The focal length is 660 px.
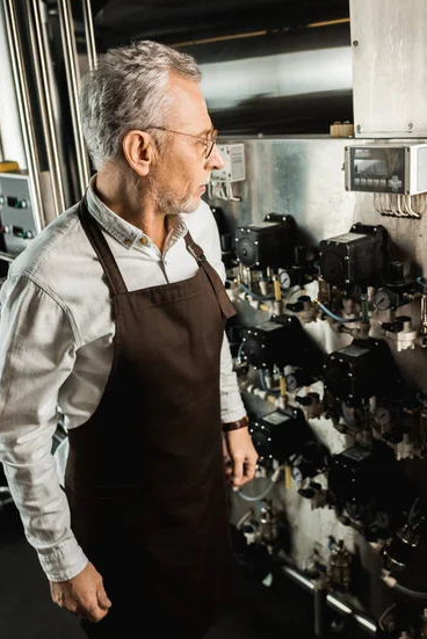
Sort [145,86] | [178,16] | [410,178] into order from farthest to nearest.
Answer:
[178,16], [410,178], [145,86]

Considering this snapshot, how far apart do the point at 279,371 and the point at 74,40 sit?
59.2 inches

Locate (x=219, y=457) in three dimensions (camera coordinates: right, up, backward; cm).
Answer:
(2, -37, -179)

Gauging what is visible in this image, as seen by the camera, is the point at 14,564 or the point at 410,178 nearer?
the point at 410,178

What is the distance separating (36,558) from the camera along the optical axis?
2.94 meters

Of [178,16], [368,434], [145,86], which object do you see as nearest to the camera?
[145,86]

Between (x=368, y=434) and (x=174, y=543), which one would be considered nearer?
(x=174, y=543)

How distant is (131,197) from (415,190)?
2.37ft

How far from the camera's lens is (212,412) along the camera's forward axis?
67.1 inches

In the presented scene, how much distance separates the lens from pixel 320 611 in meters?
2.35

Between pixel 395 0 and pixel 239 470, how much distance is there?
1.33 m

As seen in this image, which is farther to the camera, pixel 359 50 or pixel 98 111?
pixel 359 50

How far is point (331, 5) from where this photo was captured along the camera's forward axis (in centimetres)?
206

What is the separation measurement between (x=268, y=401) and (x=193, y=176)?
1.18 metres

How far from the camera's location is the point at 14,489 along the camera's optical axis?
57.2 inches

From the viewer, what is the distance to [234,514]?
2833mm

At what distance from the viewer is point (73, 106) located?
2582mm

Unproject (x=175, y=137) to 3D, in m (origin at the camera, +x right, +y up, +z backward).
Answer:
(-0.08, 0.40, -1.44)

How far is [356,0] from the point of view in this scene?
173cm

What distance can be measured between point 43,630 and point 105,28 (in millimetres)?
2416

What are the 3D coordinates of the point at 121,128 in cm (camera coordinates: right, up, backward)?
(-20, 41, -141)

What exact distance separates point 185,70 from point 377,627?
176 cm

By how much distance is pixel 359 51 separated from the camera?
1.77 metres
